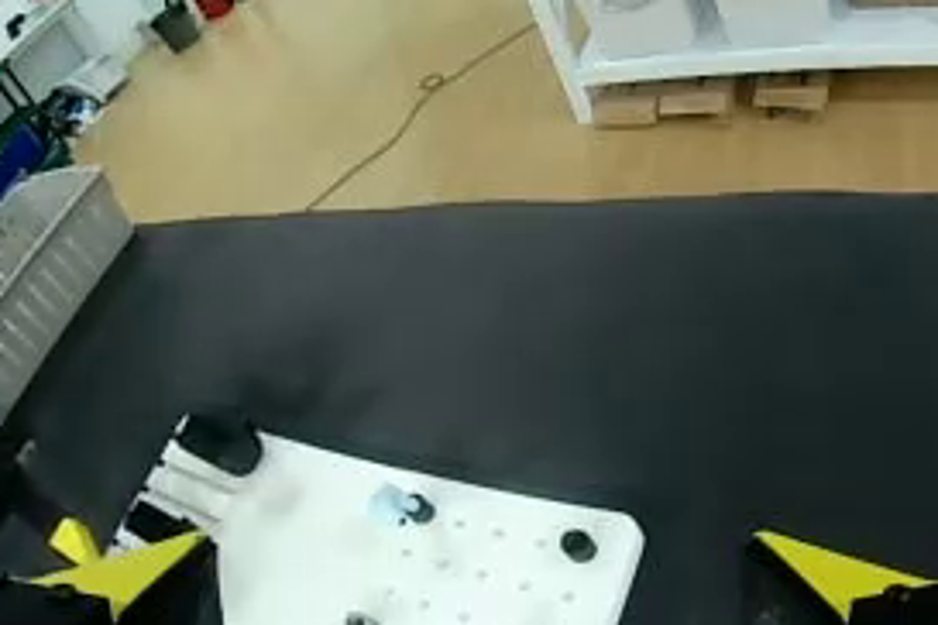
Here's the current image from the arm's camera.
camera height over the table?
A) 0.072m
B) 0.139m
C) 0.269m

C)

